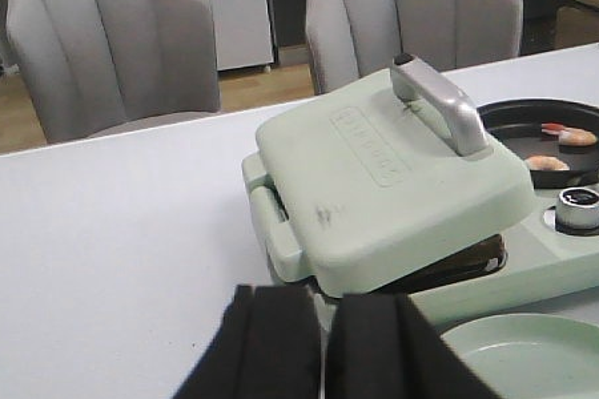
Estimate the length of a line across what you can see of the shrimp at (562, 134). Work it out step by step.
Actual size ≈ 5.2 cm
Opposite edges: (542, 129), (595, 142)
Size in the image = sqrt((595 - 542)^2 + (142 - 129)^2) = 55 px
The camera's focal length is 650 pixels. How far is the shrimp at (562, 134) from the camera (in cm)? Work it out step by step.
Distance = focal length * actual size / size in the image = 650 * 5.2 / 55 = 61.5 cm
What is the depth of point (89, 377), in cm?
48.6
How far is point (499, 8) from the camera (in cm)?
139.7
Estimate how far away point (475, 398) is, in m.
0.080
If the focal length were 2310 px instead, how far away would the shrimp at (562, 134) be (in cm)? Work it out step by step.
Distance = focal length * actual size / size in the image = 2310 * 5.2 / 55 = 218.4 cm
